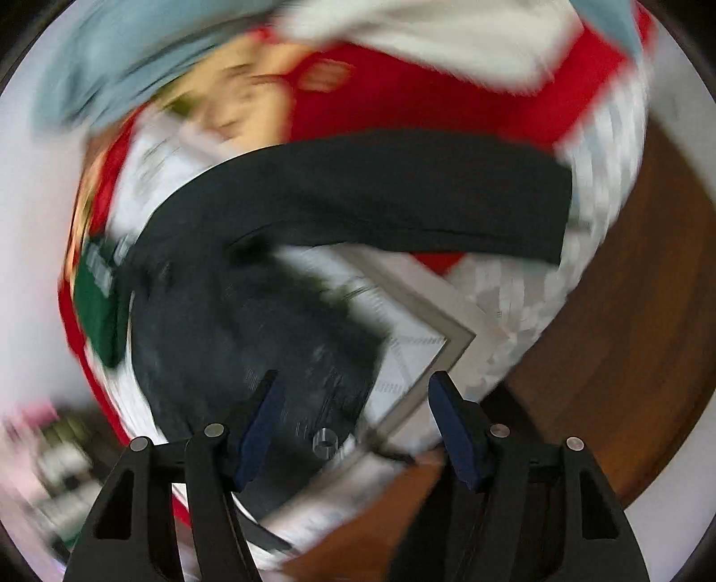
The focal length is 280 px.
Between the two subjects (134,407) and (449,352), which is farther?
(134,407)

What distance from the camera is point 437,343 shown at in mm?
189

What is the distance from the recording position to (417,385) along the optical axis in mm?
195

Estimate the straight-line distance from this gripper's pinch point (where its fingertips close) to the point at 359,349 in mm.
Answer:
76

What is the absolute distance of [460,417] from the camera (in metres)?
0.08

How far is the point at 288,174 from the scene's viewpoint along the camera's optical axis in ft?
0.61

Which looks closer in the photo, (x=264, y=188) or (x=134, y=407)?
(x=264, y=188)

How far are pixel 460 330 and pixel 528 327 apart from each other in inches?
2.07

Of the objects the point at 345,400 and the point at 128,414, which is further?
the point at 128,414

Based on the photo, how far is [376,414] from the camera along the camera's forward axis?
20.6 cm

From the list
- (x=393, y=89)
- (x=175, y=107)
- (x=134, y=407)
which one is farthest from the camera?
(x=134, y=407)

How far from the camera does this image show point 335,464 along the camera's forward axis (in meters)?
0.23

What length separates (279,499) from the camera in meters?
0.27

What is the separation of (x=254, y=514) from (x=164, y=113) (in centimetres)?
60.3

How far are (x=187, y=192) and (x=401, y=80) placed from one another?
23.4cm

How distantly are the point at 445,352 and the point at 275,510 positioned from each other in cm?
31.2

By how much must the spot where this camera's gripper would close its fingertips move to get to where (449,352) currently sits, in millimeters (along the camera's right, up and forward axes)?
(67, 2, 57)

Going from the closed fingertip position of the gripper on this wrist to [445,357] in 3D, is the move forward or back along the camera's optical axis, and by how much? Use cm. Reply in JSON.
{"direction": "forward", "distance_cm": 5.8}

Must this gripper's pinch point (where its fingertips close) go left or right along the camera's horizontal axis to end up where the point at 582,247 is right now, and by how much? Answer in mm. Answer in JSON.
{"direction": "right", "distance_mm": 165}

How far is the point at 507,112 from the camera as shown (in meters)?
0.14

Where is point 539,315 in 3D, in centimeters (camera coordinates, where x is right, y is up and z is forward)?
(13.5, -0.8, 16.6)

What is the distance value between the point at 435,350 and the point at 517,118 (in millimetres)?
189

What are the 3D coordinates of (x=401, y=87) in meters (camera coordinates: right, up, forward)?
(0.038, 0.171, 0.166)

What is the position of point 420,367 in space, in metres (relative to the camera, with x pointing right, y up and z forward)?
(0.049, -0.046, 0.193)

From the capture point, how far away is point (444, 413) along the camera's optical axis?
9.4 cm

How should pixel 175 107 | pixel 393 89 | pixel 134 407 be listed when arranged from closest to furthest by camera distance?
pixel 393 89
pixel 175 107
pixel 134 407
